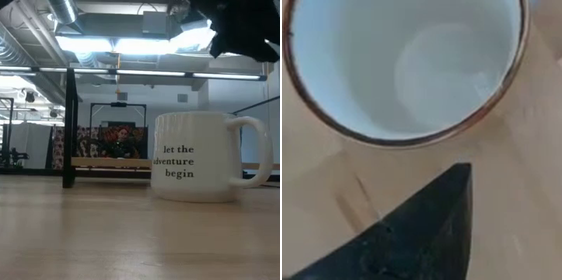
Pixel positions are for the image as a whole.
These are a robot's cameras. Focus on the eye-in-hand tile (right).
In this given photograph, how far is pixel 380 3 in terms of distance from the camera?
227 millimetres

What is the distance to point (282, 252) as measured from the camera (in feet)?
0.999

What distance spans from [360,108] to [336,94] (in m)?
0.013

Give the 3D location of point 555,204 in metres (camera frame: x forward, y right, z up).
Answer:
(0.267, 0.079, -0.038)

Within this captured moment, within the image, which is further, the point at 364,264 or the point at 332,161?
the point at 332,161

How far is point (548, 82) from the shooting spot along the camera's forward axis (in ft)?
0.893

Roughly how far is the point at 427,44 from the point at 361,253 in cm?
23.7

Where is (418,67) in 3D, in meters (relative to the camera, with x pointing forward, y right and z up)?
(0.292, -0.001, 0.046)

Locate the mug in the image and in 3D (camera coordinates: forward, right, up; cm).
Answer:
(425, 41), at (29.2, 0.3, 6.2)

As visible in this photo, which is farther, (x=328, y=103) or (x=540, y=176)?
(x=540, y=176)

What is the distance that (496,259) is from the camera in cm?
27.3

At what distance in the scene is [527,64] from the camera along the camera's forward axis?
0.276m

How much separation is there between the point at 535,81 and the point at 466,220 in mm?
198

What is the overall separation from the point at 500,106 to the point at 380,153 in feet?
0.262

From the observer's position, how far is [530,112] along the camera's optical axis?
0.274m

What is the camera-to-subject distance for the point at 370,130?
184 millimetres

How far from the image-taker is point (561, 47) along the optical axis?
27.2cm

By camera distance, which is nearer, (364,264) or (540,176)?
(364,264)
